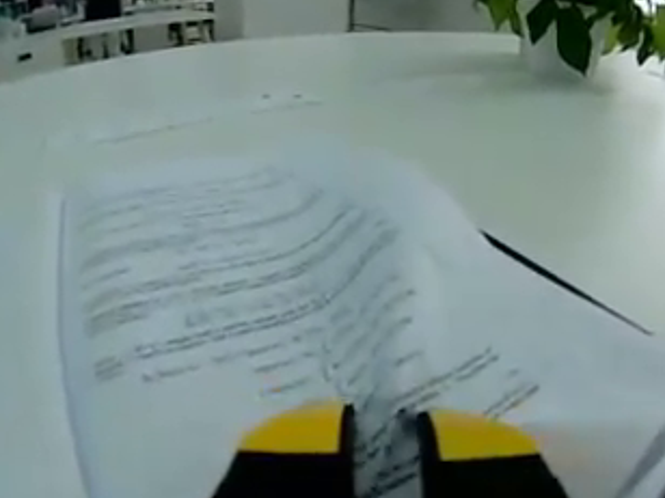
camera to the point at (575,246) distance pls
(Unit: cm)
21.3
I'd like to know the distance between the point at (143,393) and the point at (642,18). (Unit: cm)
80.6
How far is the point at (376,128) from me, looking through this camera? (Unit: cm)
37.1
